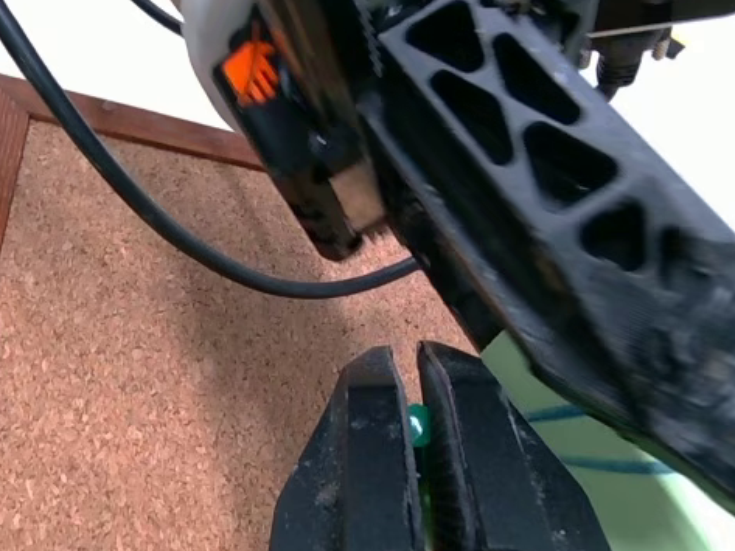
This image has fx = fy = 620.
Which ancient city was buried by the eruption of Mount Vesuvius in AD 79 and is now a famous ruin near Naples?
Pompeii
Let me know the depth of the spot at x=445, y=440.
0.073 m.
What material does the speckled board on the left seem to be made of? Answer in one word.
Cork
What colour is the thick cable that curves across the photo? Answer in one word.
Black
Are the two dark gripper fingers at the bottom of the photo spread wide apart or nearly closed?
Nearly closed
